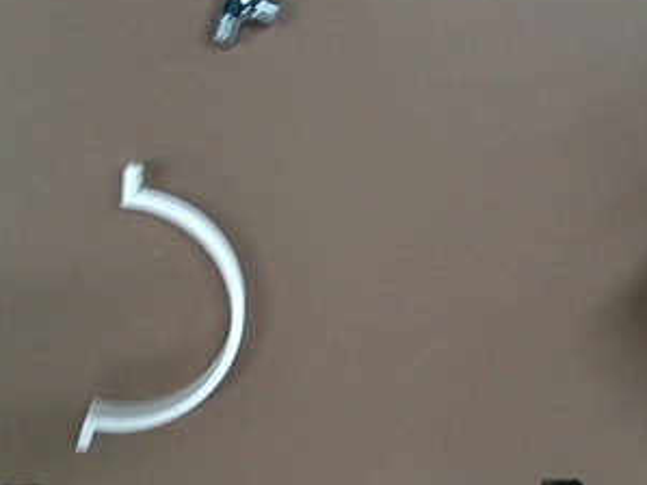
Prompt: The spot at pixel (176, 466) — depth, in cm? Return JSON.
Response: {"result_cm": 60.4}

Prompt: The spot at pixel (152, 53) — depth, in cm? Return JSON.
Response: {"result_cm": 54.2}

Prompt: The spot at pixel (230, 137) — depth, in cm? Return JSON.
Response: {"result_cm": 55.8}

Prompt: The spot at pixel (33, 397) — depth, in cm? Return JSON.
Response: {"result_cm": 58.5}

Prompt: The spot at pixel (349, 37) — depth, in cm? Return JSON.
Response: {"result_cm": 54.9}

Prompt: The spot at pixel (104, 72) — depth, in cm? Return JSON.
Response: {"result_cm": 54.3}

